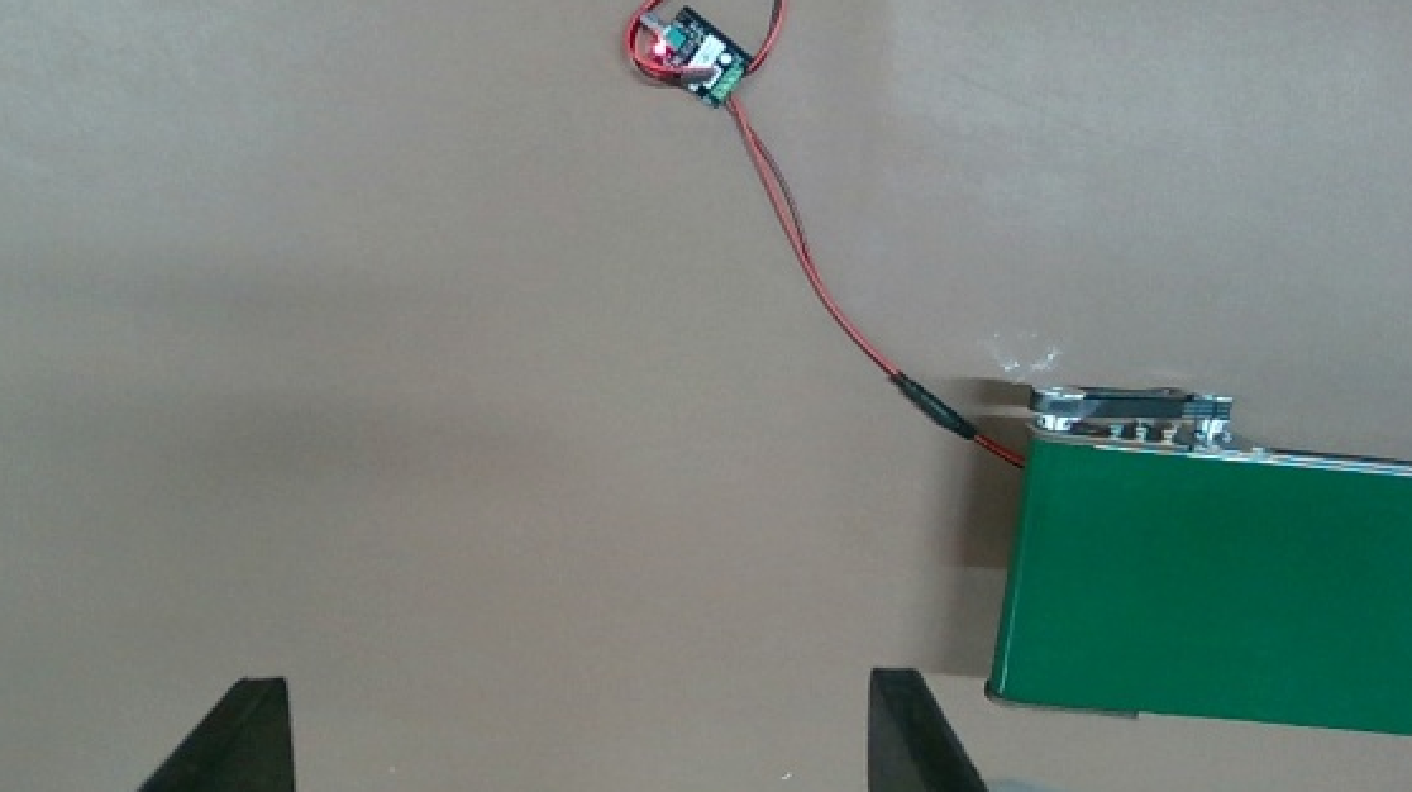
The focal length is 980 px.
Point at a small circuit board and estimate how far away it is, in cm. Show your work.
Position in the image: (694, 41)
Edges: (666, 31), (736, 86)
Apparent size = √((736 − 666)² + (86 − 31)²) = 89 px
Actual size ≈ 4.9 cm
Distance from the camera = focal length × actual size / apparent size = 980 × 4.9 / 89 = 54.0 cm
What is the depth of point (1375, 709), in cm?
53.6
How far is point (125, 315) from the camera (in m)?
0.580
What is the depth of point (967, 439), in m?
0.587
